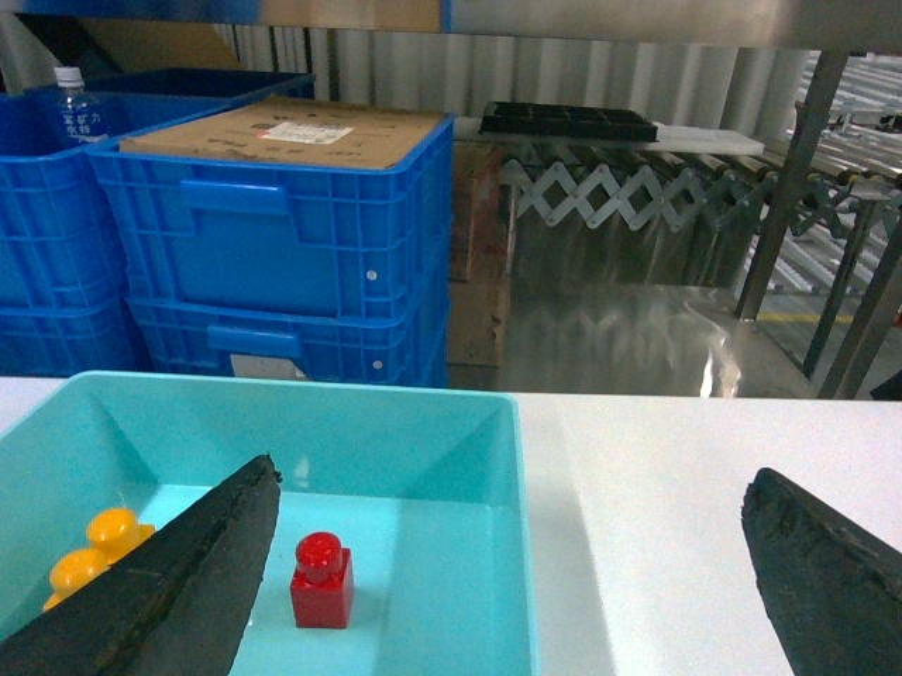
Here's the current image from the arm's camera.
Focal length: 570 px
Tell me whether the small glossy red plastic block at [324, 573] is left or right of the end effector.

left

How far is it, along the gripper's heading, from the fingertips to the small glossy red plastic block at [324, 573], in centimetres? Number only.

13.8

